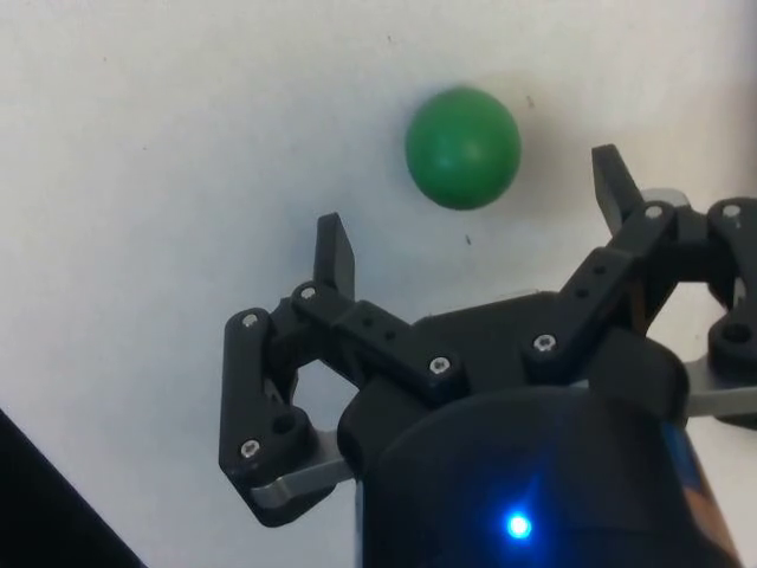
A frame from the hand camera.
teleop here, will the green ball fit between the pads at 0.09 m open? Yes
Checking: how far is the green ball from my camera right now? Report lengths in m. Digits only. 0.249
